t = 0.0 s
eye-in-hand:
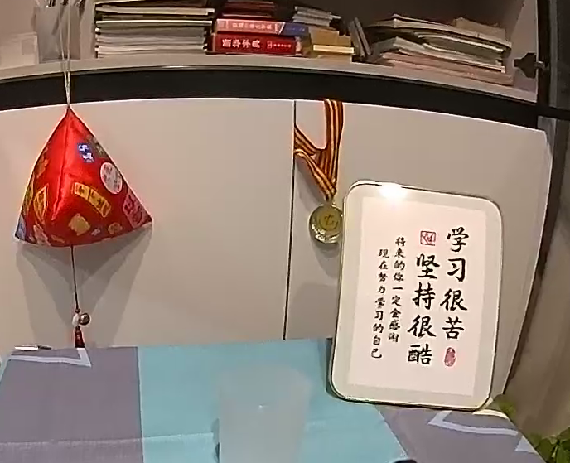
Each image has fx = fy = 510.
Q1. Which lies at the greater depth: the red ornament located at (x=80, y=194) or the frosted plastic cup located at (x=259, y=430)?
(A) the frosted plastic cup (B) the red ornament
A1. B

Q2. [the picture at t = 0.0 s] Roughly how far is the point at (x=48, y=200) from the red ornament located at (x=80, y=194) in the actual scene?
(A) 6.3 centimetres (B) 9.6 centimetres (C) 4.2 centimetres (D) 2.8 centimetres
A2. C

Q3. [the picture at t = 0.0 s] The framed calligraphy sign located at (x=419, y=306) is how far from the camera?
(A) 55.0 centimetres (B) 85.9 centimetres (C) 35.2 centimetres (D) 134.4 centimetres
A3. A

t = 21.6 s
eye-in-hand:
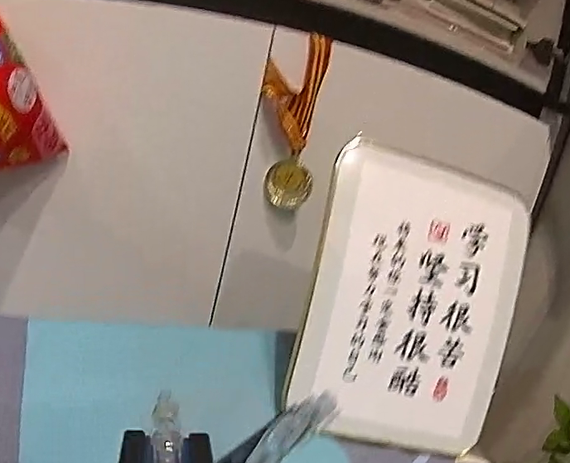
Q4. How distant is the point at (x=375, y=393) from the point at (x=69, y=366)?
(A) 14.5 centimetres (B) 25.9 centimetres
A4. B

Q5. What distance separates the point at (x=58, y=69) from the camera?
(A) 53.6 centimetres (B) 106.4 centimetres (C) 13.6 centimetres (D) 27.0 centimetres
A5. A

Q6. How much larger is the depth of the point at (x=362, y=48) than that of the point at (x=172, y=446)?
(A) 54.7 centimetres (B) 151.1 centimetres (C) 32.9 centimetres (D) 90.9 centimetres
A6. A

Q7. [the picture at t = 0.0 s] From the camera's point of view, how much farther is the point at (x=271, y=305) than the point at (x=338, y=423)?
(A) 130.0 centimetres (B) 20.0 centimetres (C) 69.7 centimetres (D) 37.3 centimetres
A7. D

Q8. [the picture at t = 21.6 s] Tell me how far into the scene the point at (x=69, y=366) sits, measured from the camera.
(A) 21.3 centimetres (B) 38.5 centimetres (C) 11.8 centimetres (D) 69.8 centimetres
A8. B

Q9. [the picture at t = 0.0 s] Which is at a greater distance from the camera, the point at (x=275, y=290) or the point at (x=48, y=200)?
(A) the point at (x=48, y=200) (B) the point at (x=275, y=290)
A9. B

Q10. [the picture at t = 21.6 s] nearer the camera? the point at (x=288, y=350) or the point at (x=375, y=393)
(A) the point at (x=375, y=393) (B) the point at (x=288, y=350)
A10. A

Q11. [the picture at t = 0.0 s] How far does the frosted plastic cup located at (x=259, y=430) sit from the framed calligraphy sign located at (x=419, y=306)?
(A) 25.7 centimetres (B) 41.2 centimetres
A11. A

